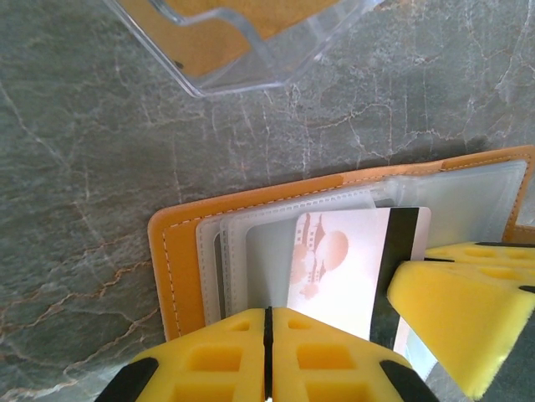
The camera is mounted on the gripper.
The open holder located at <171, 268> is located 3.3 centimeters from the end effector's fingertips.
